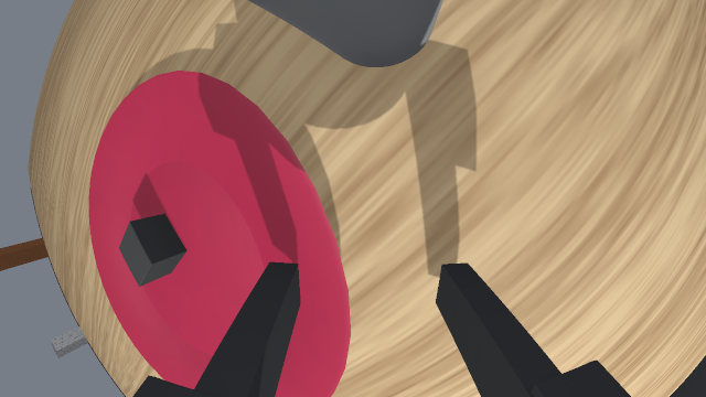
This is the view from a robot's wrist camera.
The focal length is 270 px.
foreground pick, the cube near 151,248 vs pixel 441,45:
Pixel 441,45
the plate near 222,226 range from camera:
15.1 cm
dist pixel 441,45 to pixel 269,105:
9.5 cm
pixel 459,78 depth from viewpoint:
11.3 cm
